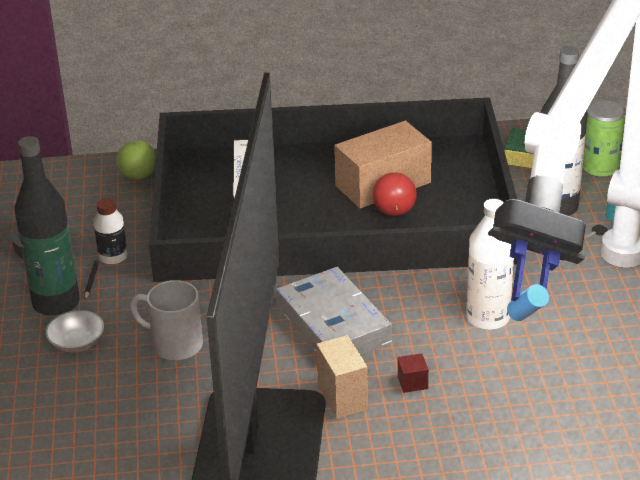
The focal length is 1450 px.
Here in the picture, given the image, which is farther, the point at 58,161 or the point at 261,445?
the point at 58,161

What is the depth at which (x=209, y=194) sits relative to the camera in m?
2.545

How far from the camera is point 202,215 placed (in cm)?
249.5

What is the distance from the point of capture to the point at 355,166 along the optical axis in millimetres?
2459

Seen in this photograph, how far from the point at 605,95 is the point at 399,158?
1794mm

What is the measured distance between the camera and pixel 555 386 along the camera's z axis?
2131 mm

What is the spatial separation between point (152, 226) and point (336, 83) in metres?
1.943

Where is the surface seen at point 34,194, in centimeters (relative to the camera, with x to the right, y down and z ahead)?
(-42.7, -6.8, 217.3)

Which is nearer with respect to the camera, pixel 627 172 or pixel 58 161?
pixel 627 172

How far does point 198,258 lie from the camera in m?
2.330

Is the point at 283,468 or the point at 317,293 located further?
the point at 317,293

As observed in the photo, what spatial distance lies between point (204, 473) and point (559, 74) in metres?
0.870

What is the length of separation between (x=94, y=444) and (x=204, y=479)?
0.182 m

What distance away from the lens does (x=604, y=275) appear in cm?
233.8

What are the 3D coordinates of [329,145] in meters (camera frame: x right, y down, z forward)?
(0.017, -0.173, 2.661)

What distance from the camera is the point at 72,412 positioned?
2.114 meters

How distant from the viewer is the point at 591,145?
2.529 m
